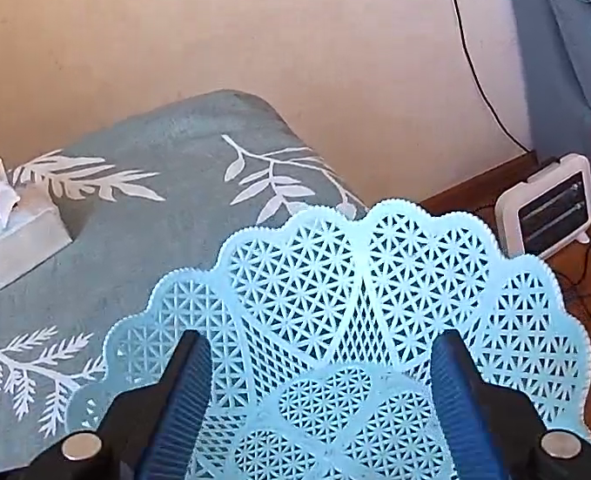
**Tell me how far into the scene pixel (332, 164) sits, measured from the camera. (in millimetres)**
1447 millimetres

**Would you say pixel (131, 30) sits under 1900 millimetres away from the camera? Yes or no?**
yes

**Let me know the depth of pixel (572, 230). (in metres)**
1.299 metres

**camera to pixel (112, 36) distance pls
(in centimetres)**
113.2 centimetres

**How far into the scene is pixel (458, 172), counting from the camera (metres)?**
1.590 metres

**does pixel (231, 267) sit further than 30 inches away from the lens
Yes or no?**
no

